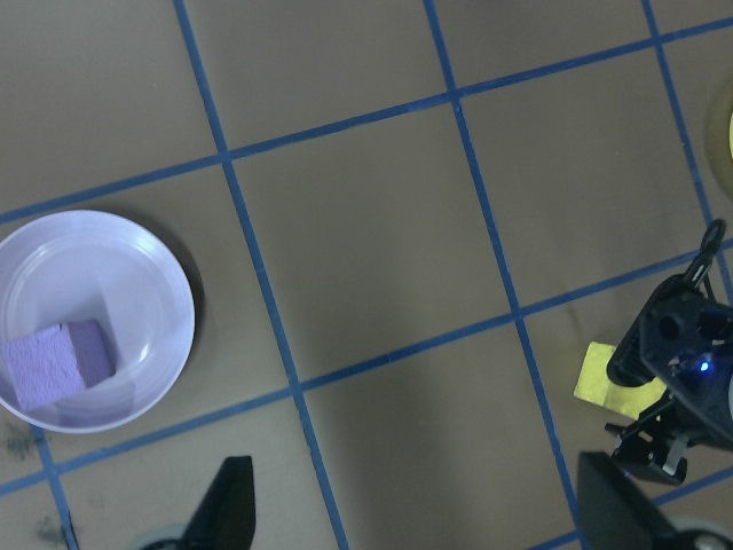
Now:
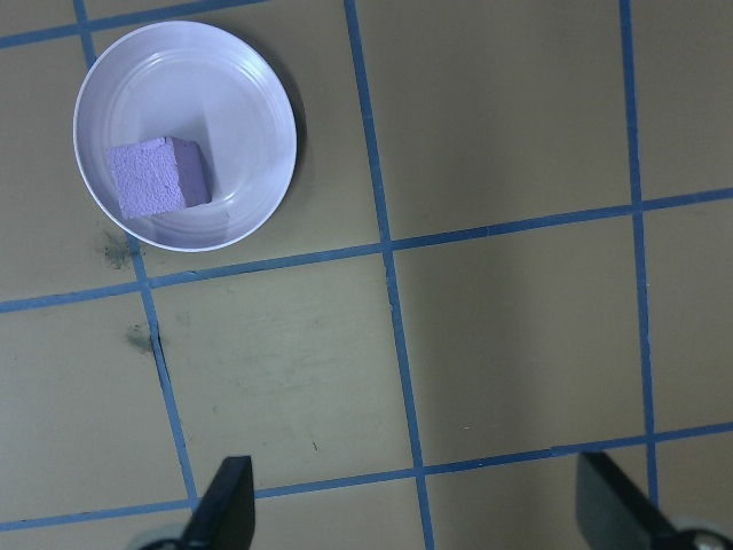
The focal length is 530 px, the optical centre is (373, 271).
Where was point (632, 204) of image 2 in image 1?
[512, 312]
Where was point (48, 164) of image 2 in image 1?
out of view
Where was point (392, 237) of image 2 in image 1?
[300, 379]
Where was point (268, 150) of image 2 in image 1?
[168, 316]
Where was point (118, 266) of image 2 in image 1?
[22, 457]
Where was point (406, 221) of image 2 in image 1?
[311, 362]
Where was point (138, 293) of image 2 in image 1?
[45, 483]
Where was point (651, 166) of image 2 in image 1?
[520, 277]
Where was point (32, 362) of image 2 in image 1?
out of view
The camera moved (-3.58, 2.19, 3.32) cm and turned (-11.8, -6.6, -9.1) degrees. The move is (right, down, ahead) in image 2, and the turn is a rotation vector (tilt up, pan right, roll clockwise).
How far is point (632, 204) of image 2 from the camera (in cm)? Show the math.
In image 1: (512, 312)
Lens distortion: small
With the camera's turn undone = (512, 312) rotated by (11.8, 6.6, 9.1) degrees = (580, 230)
Shift in x = 580 - 632 = -52 px
Pixels from centre = 580 - 373 = 207 px
Depth = (focal length * move right - pixels from centre * move ahead) / shift = (530 * (-3.58) - 207 * 3.32) / (-52) = (-1897.4 - 687.24) / (-52) = -2584.64 / (-52) = 49.7 cm
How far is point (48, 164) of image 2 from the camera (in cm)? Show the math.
In image 1: out of view, so can't triangulate
Estimated depth ~ 49.9 cm
